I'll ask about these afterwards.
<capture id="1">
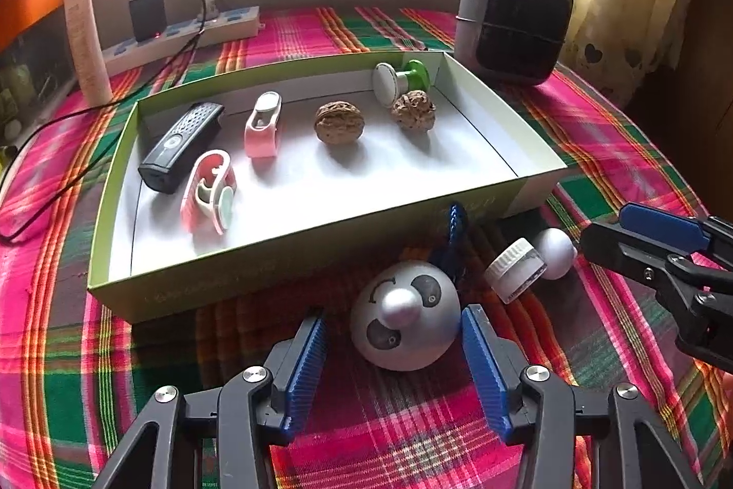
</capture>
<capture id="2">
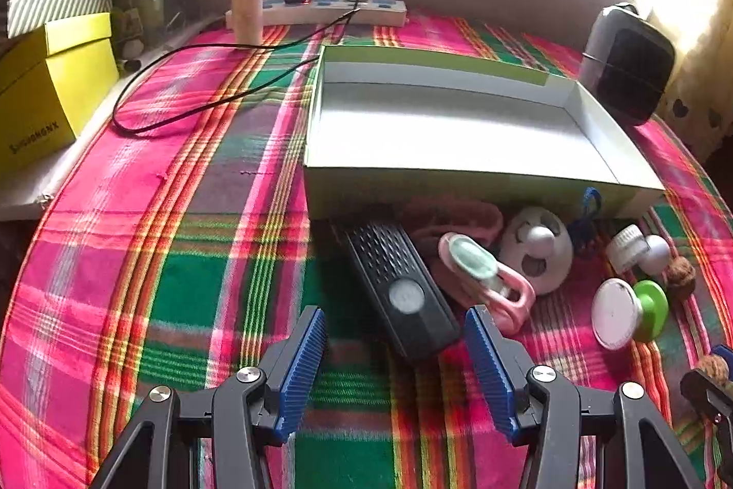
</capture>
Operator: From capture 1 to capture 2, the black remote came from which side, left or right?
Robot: left
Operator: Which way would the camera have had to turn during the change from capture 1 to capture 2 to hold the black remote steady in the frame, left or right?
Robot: right
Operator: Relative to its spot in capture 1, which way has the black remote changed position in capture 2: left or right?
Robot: right
